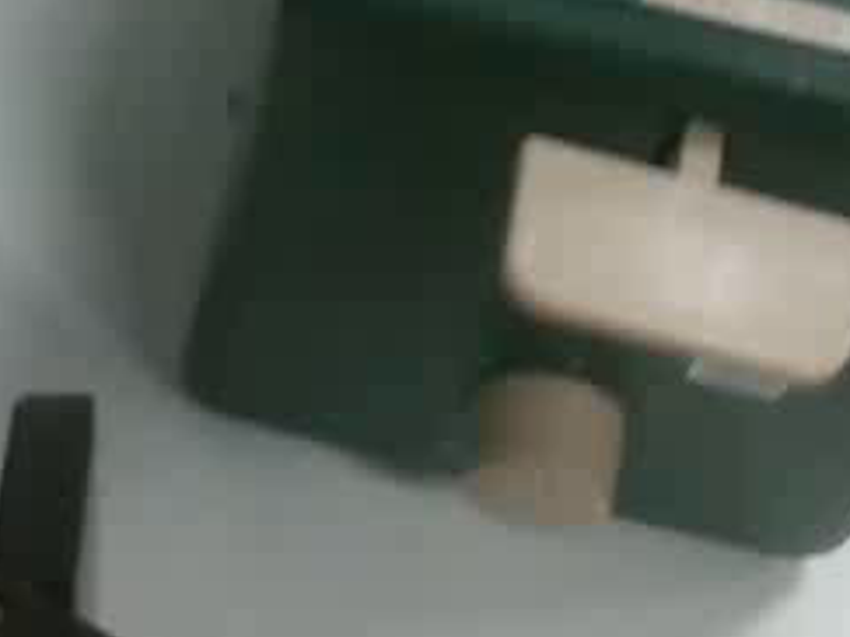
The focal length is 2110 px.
Input: Find the distance between the green toaster at [729, 47] and the round knob at [550, 446].
Output: That's roughly 10.0 cm.
Input: Camera distance of the round knob?
Output: 36.8 cm.
Input: Teleop here, how wide is the round knob so I can set the jaws?
Output: My estimate is 2.5 cm.
